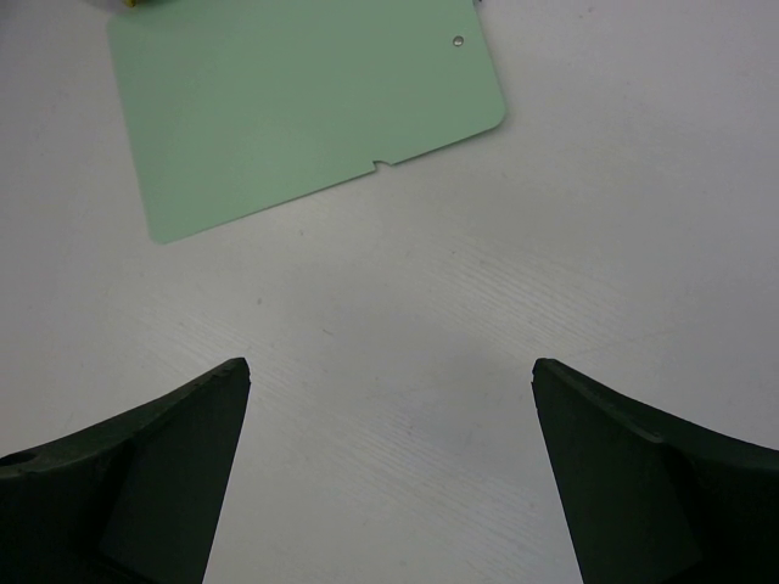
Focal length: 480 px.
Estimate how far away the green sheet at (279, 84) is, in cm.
40.4
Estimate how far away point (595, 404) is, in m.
0.103
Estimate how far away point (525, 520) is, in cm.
33.8
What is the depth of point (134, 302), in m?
0.405
